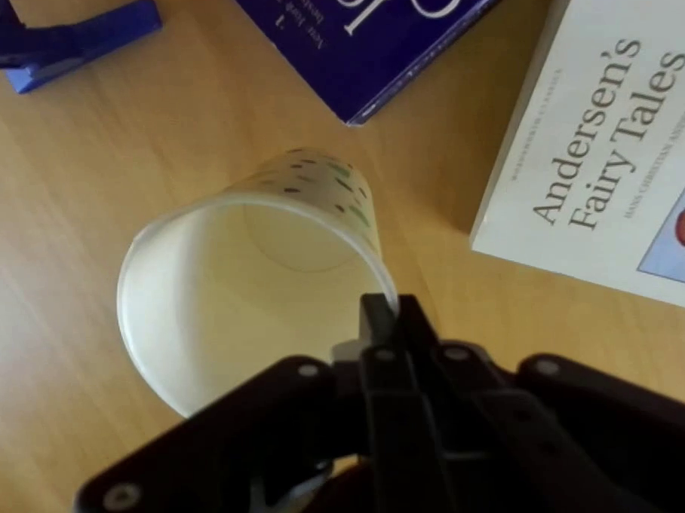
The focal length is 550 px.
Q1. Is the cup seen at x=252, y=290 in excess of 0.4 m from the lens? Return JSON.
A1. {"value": false}

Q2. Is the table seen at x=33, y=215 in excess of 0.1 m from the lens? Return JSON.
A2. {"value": true}

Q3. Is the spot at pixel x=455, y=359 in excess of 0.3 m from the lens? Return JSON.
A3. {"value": false}

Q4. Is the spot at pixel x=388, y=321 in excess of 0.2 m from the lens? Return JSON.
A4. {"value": false}

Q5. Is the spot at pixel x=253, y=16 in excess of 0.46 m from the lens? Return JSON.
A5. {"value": false}

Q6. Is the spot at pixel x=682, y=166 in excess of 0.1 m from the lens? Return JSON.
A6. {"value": true}

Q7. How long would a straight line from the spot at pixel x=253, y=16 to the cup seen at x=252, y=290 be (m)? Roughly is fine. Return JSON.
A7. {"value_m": 0.12}

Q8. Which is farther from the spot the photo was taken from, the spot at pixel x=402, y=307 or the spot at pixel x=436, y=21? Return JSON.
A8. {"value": "spot at pixel x=436, y=21"}

